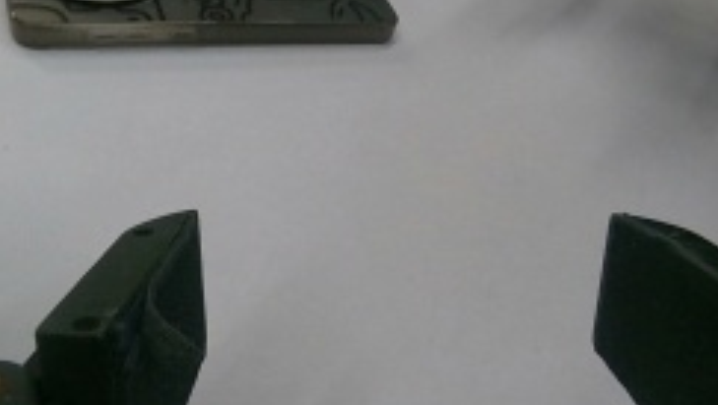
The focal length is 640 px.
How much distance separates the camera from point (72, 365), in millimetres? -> 66 millimetres
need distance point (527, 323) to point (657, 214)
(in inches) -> 4 inches
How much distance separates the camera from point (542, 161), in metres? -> 0.28 metres
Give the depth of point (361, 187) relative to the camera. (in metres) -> 0.24 metres
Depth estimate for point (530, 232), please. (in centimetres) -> 24 centimetres
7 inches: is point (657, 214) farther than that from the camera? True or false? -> True
